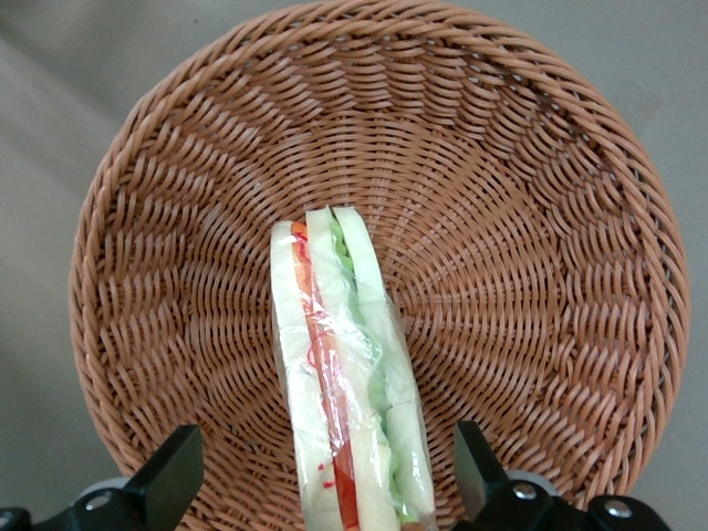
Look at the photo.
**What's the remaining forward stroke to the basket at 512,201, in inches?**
~3.2 in

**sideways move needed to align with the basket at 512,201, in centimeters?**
right 9.6 cm

